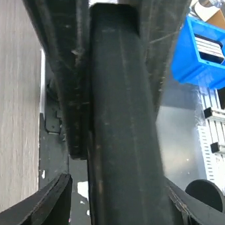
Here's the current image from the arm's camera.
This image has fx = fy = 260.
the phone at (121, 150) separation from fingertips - 10.0 centimeters
